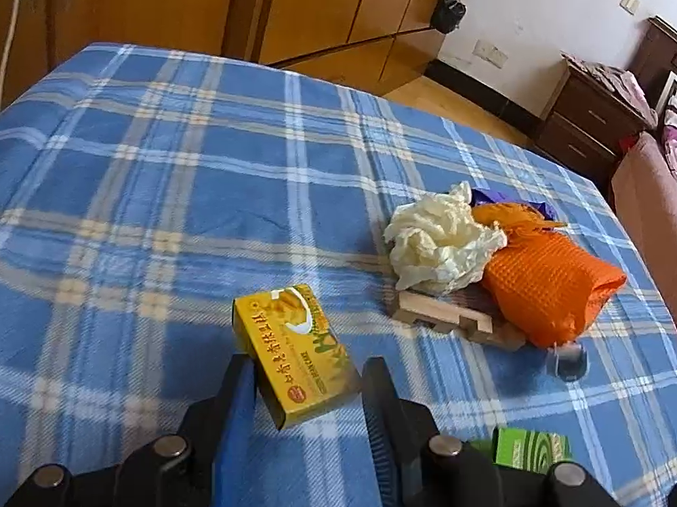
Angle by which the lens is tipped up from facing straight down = 46°
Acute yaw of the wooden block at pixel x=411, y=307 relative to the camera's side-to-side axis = 5°
